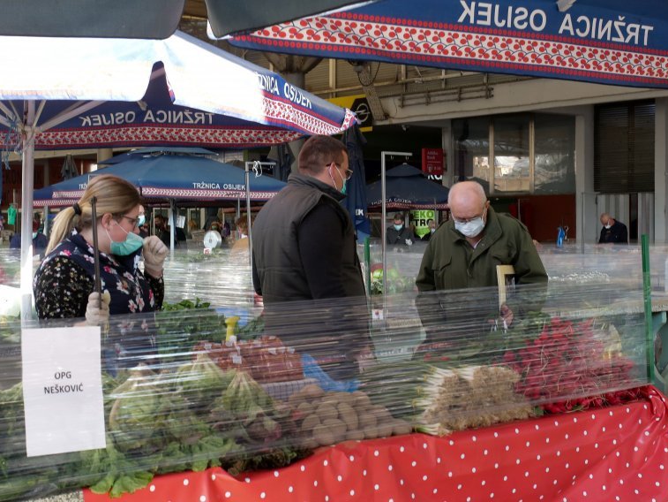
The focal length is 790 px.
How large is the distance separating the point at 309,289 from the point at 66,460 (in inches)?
56.6

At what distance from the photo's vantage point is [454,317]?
319 cm

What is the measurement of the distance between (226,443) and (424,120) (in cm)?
1815

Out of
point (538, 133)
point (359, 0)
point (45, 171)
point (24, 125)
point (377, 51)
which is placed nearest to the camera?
point (359, 0)

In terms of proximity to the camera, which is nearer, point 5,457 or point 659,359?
point 5,457

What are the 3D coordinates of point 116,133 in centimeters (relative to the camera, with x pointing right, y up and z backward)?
(-172, 93, -628)

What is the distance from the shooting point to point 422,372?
9.42ft

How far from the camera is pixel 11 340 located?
2.32 meters

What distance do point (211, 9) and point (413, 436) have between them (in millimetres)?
1551

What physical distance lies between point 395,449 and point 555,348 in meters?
0.94

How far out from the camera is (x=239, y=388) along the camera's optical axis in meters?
2.44

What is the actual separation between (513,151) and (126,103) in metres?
15.0

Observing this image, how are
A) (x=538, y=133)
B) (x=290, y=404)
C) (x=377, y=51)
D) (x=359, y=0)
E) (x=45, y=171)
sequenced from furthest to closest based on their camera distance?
(x=45, y=171), (x=538, y=133), (x=377, y=51), (x=290, y=404), (x=359, y=0)

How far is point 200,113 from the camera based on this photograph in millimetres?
5842

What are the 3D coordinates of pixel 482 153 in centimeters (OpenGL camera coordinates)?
(372, 245, -1992)

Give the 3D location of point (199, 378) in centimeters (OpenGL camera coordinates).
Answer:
(-41, -39, -241)

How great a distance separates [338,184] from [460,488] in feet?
4.63

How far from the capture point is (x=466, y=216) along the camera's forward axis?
4.15m

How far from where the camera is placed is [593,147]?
1826cm

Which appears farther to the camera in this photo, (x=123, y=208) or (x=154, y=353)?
(x=123, y=208)

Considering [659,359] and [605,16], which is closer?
[605,16]

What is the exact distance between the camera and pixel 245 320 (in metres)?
2.81

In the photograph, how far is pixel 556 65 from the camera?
3588 millimetres
